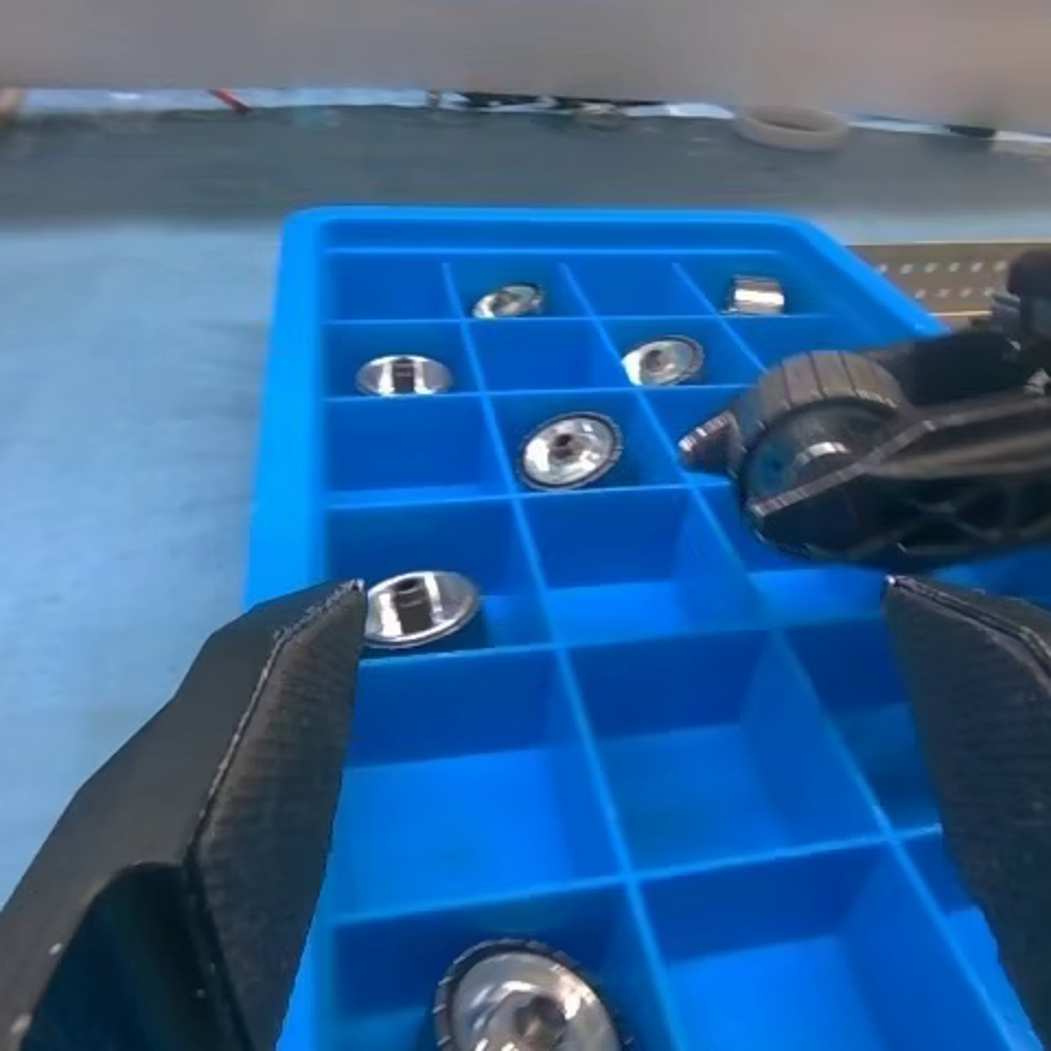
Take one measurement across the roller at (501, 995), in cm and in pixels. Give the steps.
Real size: about 2.7 cm
Edges: (436, 995), (601, 995)
Apparent size = 601 - 436 = 165 px
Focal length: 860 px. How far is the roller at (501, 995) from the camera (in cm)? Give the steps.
Depth = focal length * real size / apparent size = 860 * 2.7 / 165 = 14.1 cm
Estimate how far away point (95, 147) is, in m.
0.591
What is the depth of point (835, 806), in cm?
17.6
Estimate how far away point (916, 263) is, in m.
0.439
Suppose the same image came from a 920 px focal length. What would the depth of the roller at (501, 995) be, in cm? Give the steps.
Depth = focal length * real size / apparent size = 920 * 2.7 / 165 = 15.1 cm
